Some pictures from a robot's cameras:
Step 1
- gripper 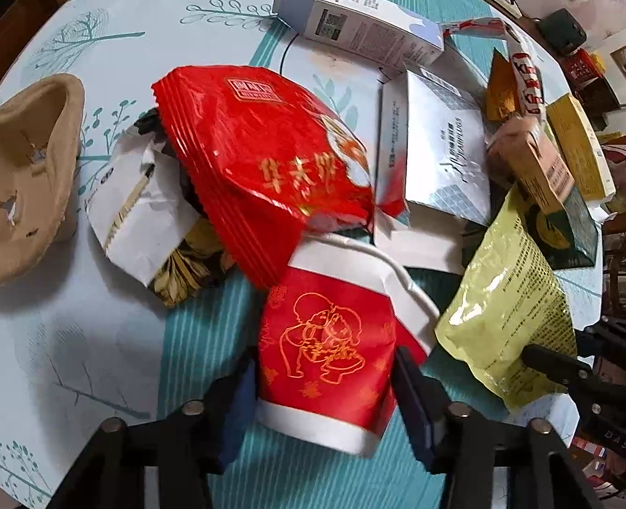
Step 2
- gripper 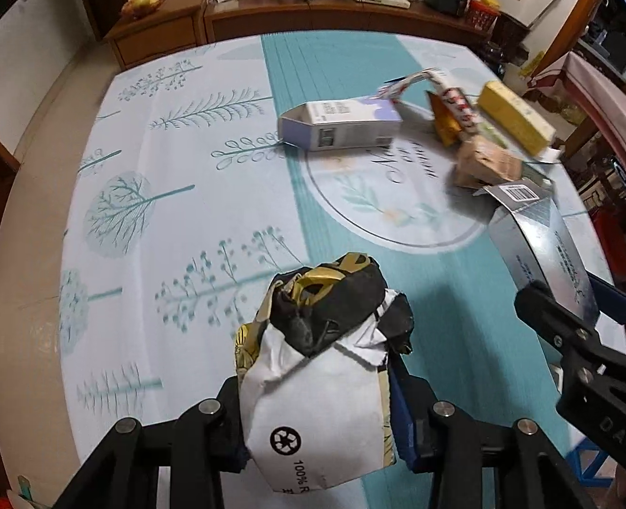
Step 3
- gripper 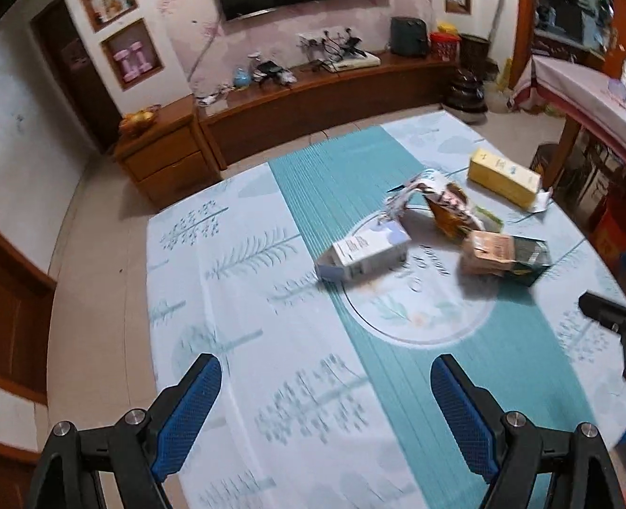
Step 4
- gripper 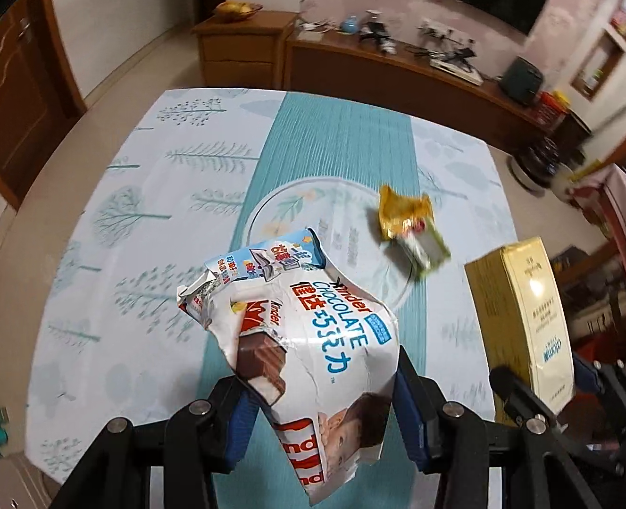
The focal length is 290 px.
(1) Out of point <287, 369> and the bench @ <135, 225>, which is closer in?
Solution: point <287, 369>
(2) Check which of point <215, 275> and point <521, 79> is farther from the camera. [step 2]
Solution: point <521, 79>
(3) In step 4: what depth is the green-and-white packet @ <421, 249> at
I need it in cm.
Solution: 30.4 cm
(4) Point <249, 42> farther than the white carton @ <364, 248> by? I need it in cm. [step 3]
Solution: 107.3 cm
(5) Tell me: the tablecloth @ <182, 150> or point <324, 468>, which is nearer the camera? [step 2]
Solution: point <324, 468>
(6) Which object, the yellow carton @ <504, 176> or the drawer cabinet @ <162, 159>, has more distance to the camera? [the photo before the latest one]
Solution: the drawer cabinet
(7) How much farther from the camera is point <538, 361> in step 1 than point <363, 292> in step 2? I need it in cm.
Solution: 3.6 cm
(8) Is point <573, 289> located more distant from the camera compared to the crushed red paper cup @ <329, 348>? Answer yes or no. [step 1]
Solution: yes
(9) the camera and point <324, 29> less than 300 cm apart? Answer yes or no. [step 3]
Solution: yes
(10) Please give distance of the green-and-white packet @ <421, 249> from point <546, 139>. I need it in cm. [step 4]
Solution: 172.7 cm
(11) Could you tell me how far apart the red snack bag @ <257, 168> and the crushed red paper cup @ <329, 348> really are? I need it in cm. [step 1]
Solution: 6.4 cm
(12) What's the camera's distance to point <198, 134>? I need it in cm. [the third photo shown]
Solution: 128.5 cm
